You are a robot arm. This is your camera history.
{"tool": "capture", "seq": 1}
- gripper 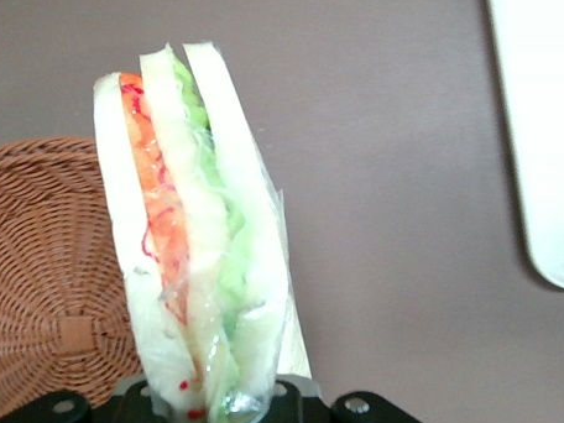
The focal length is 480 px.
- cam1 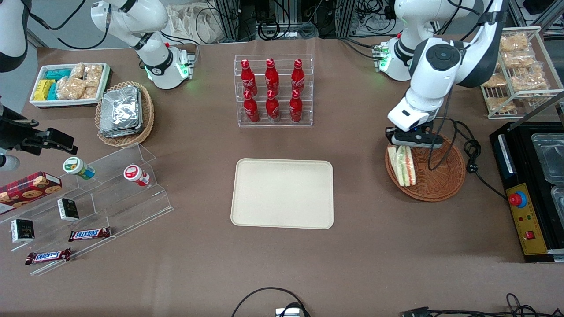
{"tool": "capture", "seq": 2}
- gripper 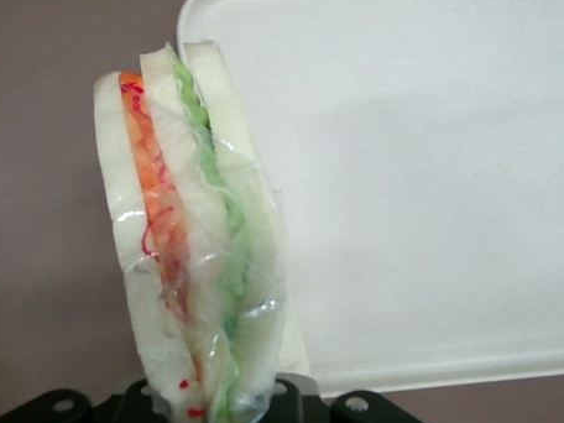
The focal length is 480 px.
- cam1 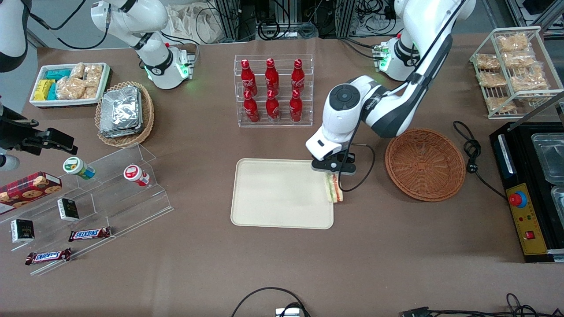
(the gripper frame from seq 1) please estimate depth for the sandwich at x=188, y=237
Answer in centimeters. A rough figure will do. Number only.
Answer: 13
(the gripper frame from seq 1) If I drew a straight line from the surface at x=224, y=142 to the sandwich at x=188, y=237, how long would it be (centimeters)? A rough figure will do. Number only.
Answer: 4
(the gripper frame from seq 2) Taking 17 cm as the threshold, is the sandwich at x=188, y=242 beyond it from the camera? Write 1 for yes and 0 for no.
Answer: 0
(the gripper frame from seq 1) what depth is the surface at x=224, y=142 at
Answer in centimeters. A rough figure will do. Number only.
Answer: 15
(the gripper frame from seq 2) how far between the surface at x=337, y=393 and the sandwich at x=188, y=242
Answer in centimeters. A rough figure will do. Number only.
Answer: 22
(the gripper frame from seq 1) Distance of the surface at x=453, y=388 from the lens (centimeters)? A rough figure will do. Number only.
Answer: 36
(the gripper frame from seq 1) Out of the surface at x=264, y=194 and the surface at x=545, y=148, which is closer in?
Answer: surface at x=264, y=194
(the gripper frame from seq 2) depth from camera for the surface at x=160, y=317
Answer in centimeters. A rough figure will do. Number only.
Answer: 12
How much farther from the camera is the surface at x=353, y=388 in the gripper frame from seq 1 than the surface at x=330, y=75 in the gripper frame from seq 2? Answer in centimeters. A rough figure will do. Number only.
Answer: 7
